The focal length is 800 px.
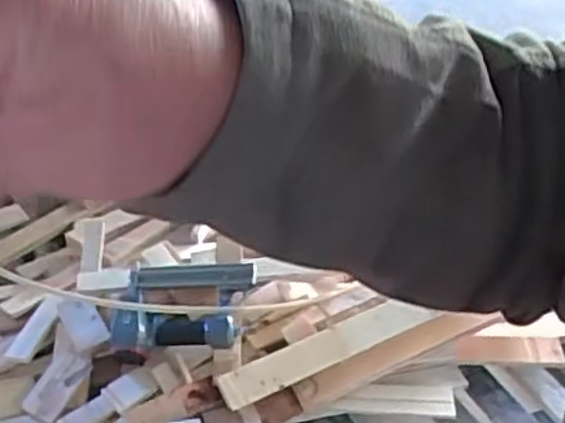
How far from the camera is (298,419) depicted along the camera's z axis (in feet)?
3.912

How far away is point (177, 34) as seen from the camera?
23.9 cm

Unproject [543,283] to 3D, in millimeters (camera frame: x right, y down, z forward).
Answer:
(115, 33, 368)

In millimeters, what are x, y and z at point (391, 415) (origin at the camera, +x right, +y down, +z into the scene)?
(169, 318, 1240)

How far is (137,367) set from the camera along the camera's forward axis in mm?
1194

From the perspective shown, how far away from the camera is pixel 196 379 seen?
119.6 centimetres

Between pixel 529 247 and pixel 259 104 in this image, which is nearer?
pixel 259 104

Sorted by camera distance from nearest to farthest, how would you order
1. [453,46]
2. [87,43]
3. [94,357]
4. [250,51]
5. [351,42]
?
[87,43], [250,51], [351,42], [453,46], [94,357]

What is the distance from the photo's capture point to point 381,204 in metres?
0.315

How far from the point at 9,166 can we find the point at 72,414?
39.52 inches

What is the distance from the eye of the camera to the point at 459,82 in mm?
321

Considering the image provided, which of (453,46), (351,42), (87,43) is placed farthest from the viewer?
(453,46)

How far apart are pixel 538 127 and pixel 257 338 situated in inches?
36.62

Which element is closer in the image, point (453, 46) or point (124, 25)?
point (124, 25)

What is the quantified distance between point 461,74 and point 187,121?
0.416ft

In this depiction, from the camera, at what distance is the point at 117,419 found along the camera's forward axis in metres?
1.156

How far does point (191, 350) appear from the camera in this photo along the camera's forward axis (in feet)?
3.966

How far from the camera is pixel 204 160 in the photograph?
257 mm

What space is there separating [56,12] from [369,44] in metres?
0.113

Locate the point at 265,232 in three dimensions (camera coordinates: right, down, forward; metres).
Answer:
(-0.007, 0.008, 0.305)

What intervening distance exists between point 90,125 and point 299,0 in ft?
0.283

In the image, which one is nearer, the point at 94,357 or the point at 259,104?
the point at 259,104

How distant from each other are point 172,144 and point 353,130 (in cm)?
7.0
